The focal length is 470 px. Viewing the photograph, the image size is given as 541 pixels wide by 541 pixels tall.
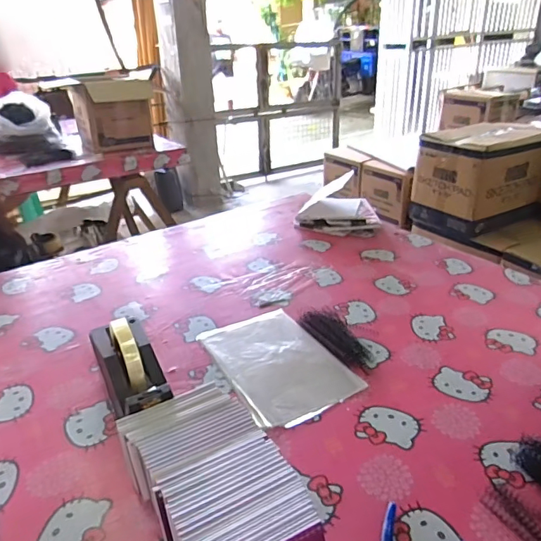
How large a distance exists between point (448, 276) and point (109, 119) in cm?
161.4

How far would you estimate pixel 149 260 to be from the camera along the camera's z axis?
112.4 centimetres

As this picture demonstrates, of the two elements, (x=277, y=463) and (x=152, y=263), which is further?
(x=152, y=263)

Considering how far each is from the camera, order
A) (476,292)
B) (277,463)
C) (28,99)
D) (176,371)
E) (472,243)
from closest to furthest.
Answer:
(277,463), (176,371), (476,292), (472,243), (28,99)

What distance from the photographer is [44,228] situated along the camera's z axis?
104.99 inches

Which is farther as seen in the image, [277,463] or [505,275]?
[505,275]

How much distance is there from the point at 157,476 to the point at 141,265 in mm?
674

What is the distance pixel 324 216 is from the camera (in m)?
1.237

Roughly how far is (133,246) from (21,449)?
673 millimetres

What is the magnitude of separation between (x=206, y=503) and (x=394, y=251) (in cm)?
80.9

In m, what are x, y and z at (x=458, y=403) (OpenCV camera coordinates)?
(0.274, 0.193, 0.684)

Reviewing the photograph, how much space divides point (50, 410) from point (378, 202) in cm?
203.8

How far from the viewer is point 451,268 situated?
1.058m

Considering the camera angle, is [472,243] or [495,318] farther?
[472,243]

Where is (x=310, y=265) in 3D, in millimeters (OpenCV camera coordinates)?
(94, -13, 1093)

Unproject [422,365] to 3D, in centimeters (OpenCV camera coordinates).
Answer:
(24.5, 15.3, 75.9)

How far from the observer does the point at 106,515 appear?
0.539 meters

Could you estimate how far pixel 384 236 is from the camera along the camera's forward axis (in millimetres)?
1210

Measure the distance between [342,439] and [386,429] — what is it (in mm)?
64

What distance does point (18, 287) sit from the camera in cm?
101.1

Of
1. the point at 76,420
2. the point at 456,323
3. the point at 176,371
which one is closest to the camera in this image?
the point at 76,420

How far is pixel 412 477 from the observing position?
57.3 centimetres

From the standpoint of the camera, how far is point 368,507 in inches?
21.26
